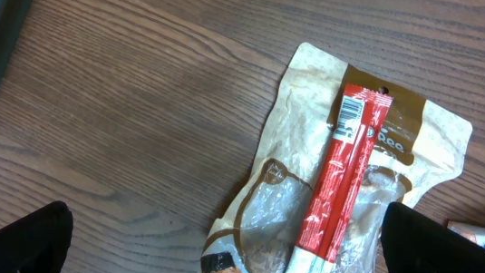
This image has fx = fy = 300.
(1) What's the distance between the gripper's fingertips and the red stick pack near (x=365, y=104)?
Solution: 164 millimetres.
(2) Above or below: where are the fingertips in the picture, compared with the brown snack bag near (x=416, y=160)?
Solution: Below.
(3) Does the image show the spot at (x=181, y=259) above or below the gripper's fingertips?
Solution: Below.
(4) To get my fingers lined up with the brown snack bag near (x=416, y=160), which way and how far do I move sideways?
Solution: Right by 148 millimetres.
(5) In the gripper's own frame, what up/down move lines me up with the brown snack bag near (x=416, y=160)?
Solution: Down by 57 millimetres.
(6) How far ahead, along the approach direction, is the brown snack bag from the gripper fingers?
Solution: 115 millimetres.
